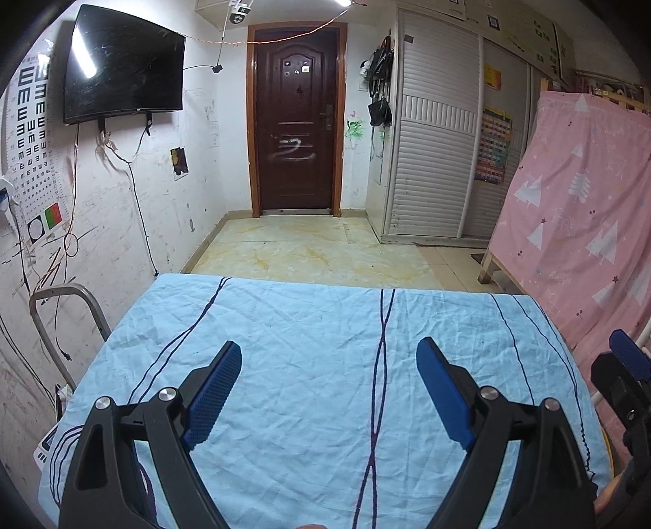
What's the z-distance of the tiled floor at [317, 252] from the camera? 6.2 ft
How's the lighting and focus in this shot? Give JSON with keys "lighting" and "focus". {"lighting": "bright indoor light", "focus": "mostly sharp"}
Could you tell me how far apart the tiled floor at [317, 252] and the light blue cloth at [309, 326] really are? 5.4 ft
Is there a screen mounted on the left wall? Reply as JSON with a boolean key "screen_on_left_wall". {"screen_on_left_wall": true}
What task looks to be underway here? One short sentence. Two grippers are held open over a light blue cloth, seemingly about to handle or smooth it.
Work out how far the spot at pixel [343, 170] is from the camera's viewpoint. 7.4 ft
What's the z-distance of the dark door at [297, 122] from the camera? 6.6 ft
